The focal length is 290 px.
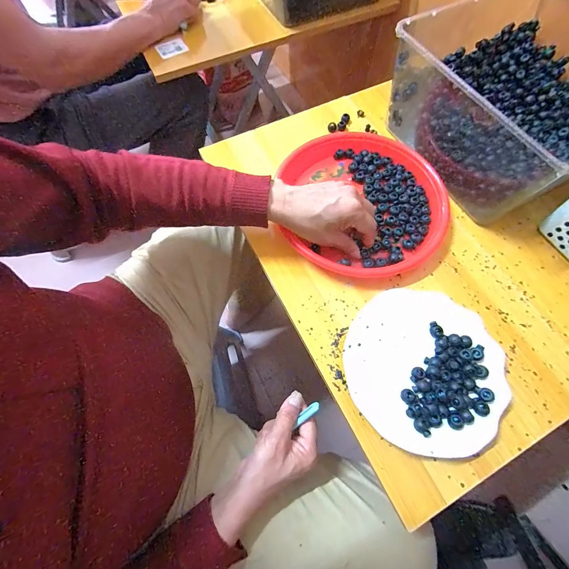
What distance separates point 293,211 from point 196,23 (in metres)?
0.609

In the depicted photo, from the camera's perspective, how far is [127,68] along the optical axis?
637 millimetres

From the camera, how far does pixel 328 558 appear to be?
325 mm

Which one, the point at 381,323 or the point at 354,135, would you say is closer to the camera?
the point at 381,323

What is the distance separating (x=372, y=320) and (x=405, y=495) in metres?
0.188

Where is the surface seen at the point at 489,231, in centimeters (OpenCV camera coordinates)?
(31.1, -8.1, 43.7)

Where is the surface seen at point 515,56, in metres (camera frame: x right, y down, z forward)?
(0.387, -0.383, 0.483)

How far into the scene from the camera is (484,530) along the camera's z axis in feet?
2.142

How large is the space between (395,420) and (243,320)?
0.615 meters

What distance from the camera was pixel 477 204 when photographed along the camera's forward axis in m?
0.419

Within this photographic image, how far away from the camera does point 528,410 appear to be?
1.119ft

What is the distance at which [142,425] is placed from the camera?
1.179 feet

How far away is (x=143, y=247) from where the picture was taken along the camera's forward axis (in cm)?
47.7

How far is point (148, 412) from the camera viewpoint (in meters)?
0.366

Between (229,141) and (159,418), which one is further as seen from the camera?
(229,141)

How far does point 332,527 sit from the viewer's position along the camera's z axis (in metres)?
0.340

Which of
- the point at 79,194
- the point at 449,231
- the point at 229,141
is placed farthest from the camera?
the point at 229,141

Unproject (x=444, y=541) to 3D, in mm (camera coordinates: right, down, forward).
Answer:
(373, 599, 671)

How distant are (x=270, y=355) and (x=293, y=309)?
51.0 centimetres

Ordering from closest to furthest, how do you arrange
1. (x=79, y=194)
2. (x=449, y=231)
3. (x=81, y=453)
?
(x=79, y=194)
(x=81, y=453)
(x=449, y=231)

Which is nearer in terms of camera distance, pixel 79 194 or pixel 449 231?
pixel 79 194

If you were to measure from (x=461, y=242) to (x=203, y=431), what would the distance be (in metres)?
0.471

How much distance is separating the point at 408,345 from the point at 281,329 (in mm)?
551
